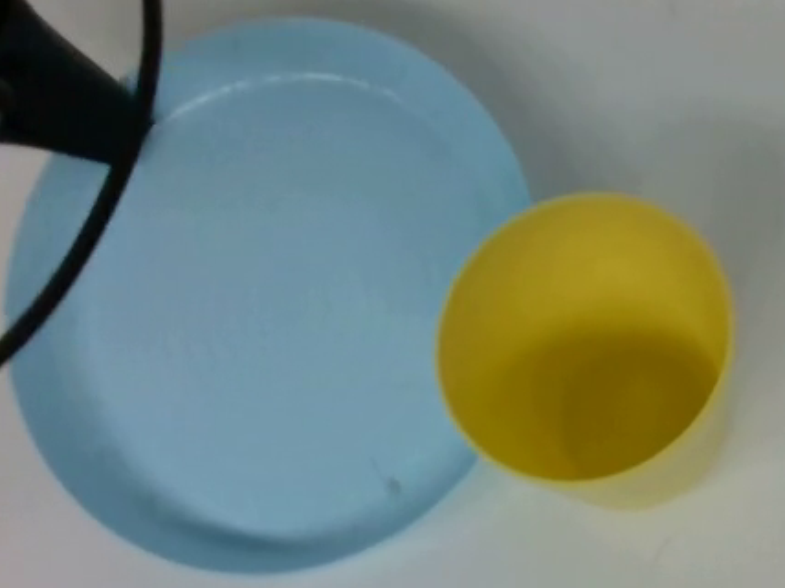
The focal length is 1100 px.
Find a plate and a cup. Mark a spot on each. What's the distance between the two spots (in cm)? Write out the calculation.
Plate: pixel (254, 314), depth: about 40.7 cm
Cup: pixel (585, 347), depth: about 35.6 cm
Gap in the image plane: about 11.9 cm
Depth gap = 40.7 - 35.6 = 5.1 cm
Distance = sqrt(gap in the image plane^2 + depth gap^2) = sqrt(11.9^2 + 5.1^2) = 12.9 cm
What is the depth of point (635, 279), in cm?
32.6
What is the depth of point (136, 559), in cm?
39.9
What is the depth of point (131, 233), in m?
0.43
